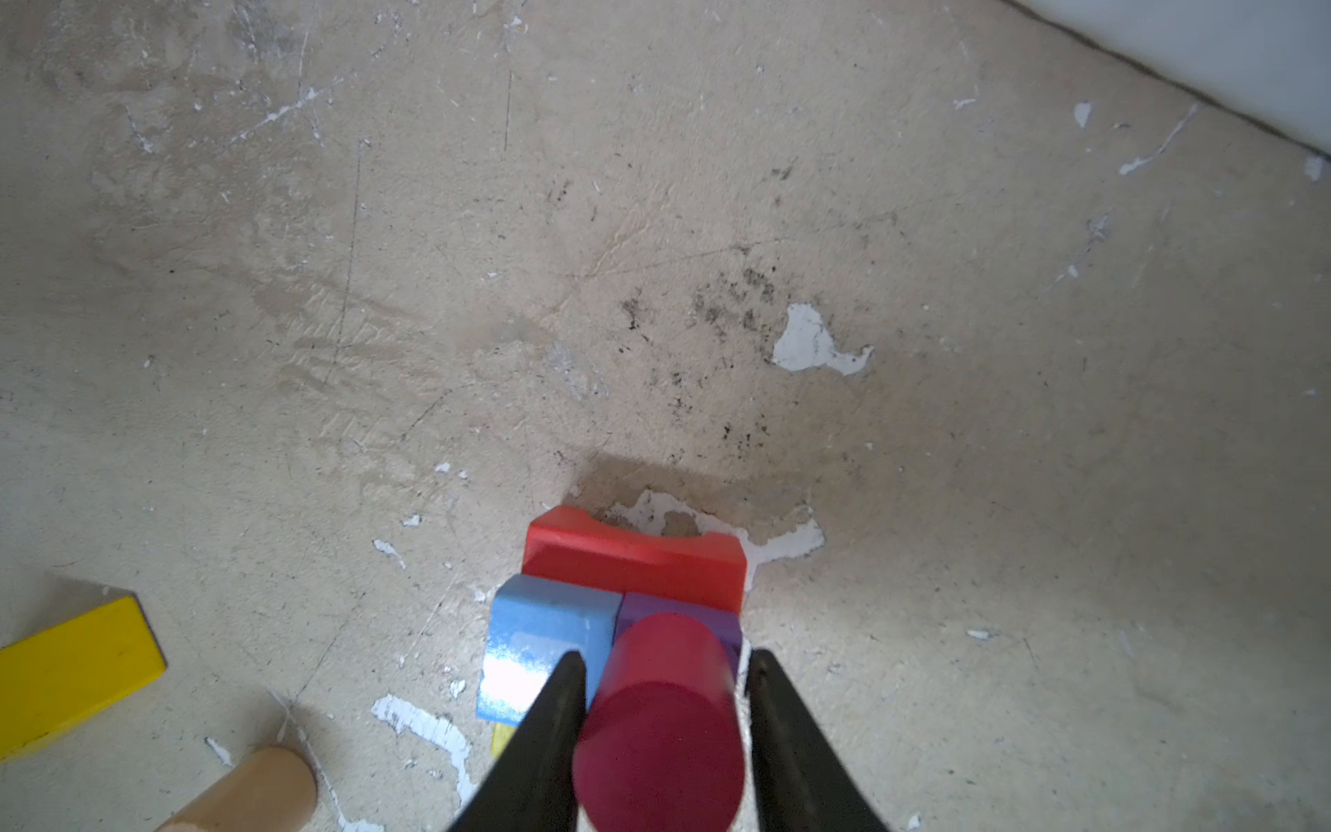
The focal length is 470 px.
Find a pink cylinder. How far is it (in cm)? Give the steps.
Pixel: (658, 755)
Edge pixels: (584, 722), (737, 722)
Apparent span = 737 - 584 = 153 px
Real span ≈ 2.6 cm
Distance = focal length · real span / apparent span = 470 · 2.6 / 153 = 8.0 cm
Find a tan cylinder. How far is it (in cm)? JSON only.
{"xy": [261, 799], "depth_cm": 14.4}
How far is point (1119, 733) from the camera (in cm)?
14.6
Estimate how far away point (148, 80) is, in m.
0.169
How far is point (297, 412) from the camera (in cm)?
16.3
